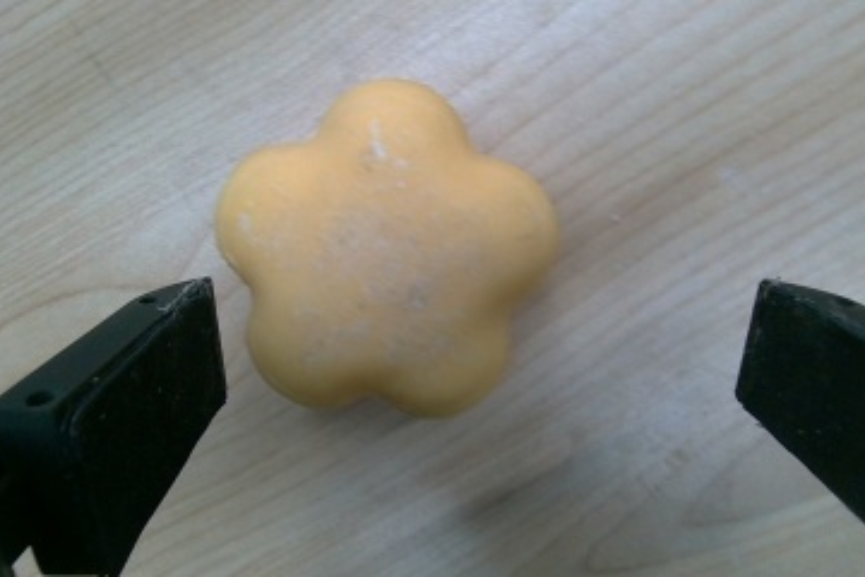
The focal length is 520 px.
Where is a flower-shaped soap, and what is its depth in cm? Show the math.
Pixel: (388, 236)
Edge pixels: (255, 151), (503, 372)
Size in pixels = sqrt((503 - 255)^2 + (372 - 151)^2) = 332 px
Actual size ≈ 6.5 cm
Distance = focal length * actual size / size in pixels = 520 * 6.5 / 332 = 10.2 cm
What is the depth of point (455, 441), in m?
0.13
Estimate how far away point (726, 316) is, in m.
0.12
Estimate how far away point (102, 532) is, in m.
0.06
